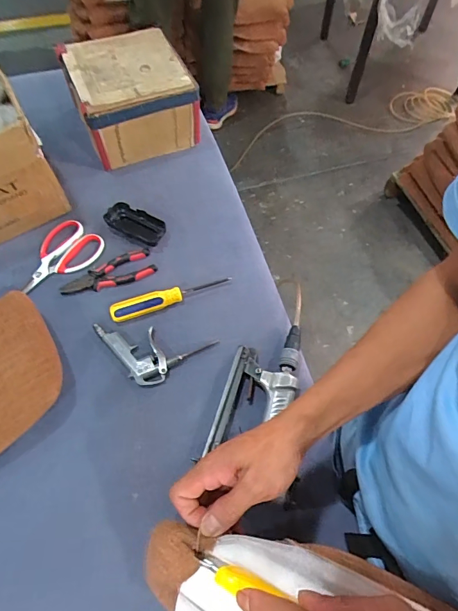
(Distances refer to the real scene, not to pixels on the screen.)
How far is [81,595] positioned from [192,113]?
2.560 ft

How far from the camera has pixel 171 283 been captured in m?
0.649

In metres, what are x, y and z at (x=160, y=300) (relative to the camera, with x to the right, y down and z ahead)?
(-0.110, -0.009, 0.621)

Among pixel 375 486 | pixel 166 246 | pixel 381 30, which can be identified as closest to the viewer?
pixel 375 486

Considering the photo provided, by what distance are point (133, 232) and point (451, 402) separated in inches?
22.48

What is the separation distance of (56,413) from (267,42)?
5.595 ft

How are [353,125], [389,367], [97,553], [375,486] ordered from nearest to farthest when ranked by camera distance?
[389,367]
[375,486]
[97,553]
[353,125]

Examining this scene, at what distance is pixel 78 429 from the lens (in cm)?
53.8

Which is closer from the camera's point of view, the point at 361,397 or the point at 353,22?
the point at 361,397

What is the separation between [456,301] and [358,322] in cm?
115.3

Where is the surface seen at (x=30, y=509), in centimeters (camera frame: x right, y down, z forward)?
(-25.4, 26.1, 49.6)

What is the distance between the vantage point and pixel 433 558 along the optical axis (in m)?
0.314

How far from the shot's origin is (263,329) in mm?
624

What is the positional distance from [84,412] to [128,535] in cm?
17.0

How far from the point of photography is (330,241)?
5.305ft

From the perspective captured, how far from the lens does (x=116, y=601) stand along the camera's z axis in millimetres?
459

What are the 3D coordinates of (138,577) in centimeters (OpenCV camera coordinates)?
(-11.1, 33.1, 47.2)

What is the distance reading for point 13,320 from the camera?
543mm

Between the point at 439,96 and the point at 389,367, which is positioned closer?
the point at 389,367

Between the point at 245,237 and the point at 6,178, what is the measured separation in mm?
395

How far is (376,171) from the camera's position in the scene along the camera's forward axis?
5.841 feet

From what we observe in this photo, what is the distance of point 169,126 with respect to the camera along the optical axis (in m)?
0.754

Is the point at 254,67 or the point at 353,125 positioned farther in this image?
the point at 353,125
